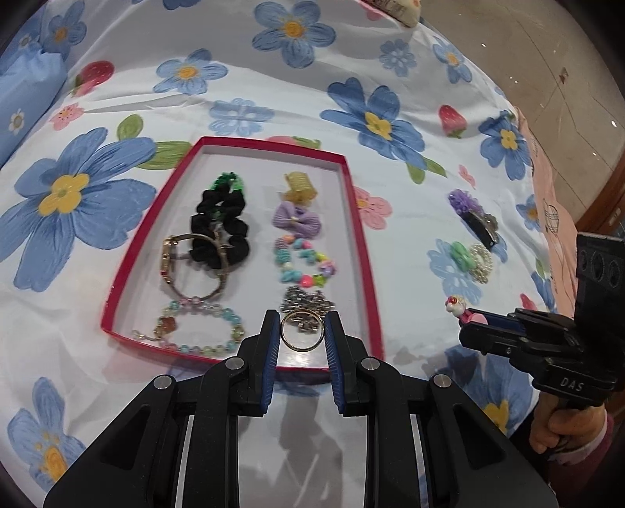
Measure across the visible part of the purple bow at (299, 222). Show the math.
Real size ≈ 5.1 cm
Endpoints: (275, 211), (319, 231)
Size in pixels = √((319 - 275)² + (231 - 211)²) = 48 px
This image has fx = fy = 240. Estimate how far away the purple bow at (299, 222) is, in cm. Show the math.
Distance from the camera = focal length × real size / size in pixels = 240 × 5.1 / 48 = 25.5 cm
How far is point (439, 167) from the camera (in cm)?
49.1
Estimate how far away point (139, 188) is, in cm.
22.6
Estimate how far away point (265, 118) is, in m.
0.37
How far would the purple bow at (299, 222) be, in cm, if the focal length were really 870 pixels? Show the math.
Distance from the camera = focal length × real size / size in pixels = 870 × 5.1 / 48 = 92.4 cm
